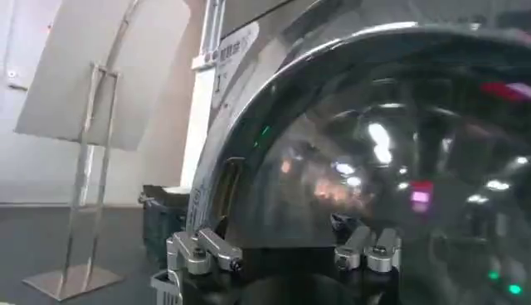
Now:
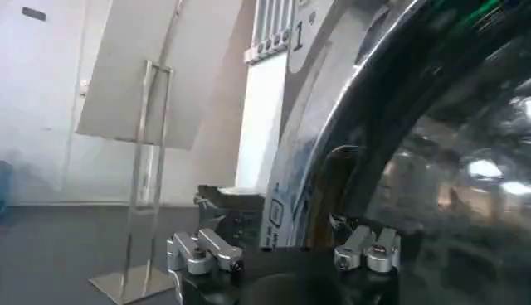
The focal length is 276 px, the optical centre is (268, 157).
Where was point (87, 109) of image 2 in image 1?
[27, 108]
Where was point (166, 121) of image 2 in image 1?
[112, 122]
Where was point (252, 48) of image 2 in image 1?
[200, 56]
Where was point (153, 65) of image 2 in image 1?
[100, 69]
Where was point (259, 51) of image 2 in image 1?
[206, 60]
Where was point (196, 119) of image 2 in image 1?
[142, 121]
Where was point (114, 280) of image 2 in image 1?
[52, 278]
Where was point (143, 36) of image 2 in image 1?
[91, 40]
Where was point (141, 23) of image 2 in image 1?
[88, 28]
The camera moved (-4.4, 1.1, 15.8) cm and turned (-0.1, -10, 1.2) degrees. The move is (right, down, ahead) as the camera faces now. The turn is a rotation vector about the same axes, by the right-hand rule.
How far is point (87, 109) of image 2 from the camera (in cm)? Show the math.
Same point in image 1: (27, 108)
Lens distortion: small
With the camera's turn undone = (27, 108) rotated by (0.1, 10, -1.2) degrees = (100, 117)
Disparity in x = 100 - 87 = 13 px
Pixels from centre = 100 - 268 = -168 px
Depth = (focal length * move right - pixels from centre * move ahead) / disparity = (276 * (-4.4) - (-168) * 15.8) / 13 = (-1214.4 - (-2654.4)) / 13 = 1440 / 13 = 110.8 cm
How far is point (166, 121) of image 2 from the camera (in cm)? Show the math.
Same point in image 1: (112, 122)
Lens distortion: small
With the camera's turn undone = (112, 122) rotated by (0.1, 10, -1.2) degrees = (170, 127)
Disparity in y = 127 - 121 = 6 px, too small to triangulate
Estimated depth ≈ 130.3 cm
